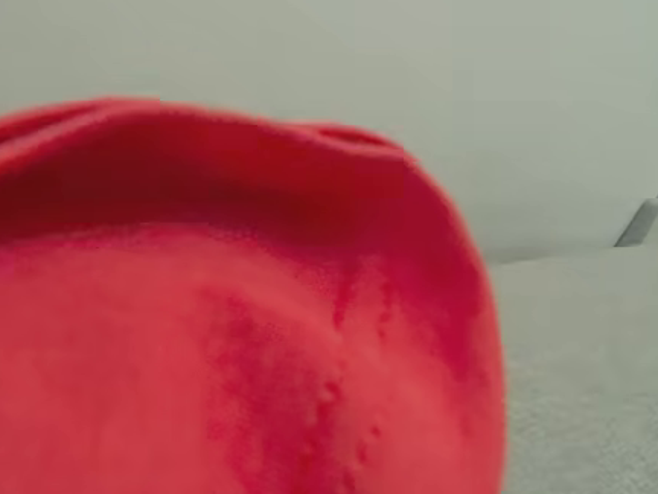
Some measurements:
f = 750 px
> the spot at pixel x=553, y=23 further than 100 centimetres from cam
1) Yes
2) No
2
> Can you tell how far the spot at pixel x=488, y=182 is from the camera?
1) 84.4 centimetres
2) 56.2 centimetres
1
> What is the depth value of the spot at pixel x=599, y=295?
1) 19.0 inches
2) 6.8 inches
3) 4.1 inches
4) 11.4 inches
1
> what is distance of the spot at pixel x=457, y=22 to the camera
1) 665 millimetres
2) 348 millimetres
1
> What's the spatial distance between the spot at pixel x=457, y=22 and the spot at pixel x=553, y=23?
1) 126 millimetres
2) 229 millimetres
1
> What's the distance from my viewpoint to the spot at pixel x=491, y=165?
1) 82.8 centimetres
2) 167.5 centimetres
1
